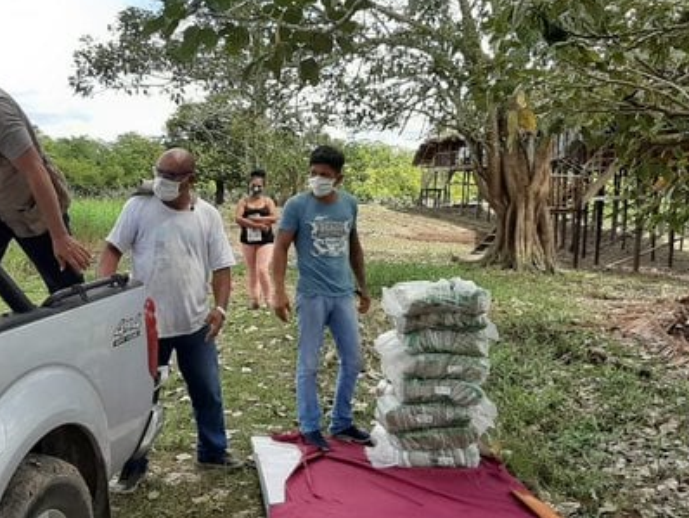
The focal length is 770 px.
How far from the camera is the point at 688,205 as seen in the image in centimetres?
1003

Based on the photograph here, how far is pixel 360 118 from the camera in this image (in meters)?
16.7

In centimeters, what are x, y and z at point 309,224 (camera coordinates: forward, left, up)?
(525, 24, 23)

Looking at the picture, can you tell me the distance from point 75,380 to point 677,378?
652cm

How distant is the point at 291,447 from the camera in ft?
16.9

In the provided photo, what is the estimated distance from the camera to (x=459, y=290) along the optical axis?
4.92m

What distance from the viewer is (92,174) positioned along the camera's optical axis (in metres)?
54.1

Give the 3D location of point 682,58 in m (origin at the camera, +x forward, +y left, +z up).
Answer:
(6.31, -2.76, 1.64)

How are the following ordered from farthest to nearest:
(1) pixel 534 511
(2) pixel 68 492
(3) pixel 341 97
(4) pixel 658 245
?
(4) pixel 658 245 > (3) pixel 341 97 > (1) pixel 534 511 > (2) pixel 68 492

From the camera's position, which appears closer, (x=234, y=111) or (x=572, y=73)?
(x=572, y=73)

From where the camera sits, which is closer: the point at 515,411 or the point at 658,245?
the point at 515,411

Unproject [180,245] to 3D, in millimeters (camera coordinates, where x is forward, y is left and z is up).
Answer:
(4633, 978, 83)

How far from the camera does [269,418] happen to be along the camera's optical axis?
6.25 m

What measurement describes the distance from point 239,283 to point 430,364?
913cm

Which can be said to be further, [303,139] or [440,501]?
[303,139]

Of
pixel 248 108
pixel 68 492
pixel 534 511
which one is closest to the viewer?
pixel 68 492

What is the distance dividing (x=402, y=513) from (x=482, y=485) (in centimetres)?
69

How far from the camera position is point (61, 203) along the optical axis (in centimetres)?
418

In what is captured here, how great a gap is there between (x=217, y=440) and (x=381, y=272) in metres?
9.60

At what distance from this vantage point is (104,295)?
336 cm

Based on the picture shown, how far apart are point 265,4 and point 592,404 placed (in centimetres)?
544

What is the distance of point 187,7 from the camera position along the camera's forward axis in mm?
2059

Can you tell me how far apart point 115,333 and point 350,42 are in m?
1.66
